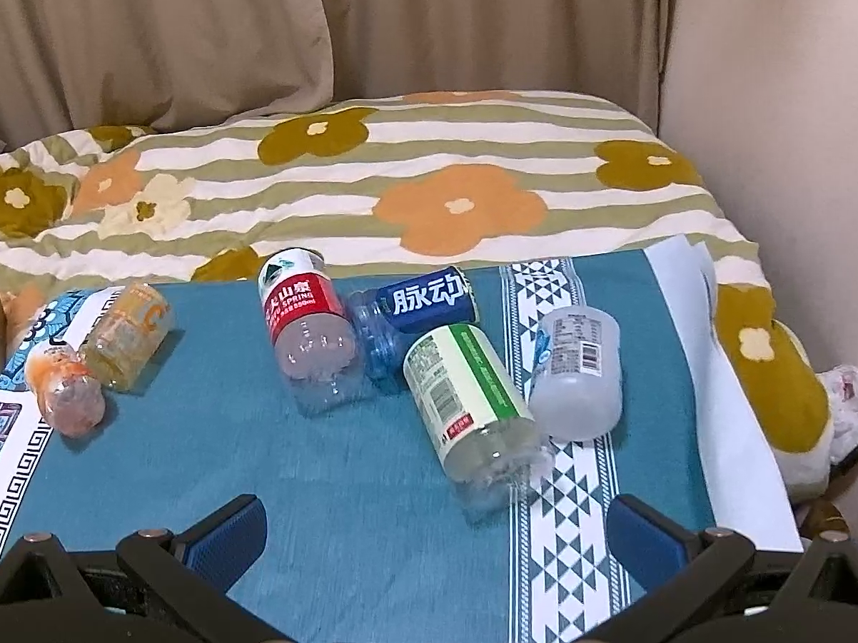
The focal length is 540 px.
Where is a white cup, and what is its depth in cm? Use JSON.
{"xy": [578, 371], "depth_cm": 31.3}
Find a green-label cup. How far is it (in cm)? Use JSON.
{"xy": [471, 400], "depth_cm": 30.1}
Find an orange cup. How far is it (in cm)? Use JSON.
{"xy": [66, 392], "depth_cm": 34.7}
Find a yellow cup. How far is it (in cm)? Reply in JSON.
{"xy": [128, 339], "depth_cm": 38.8}
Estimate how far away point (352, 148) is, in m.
1.03
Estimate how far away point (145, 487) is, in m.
0.35
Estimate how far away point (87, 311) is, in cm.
49.2
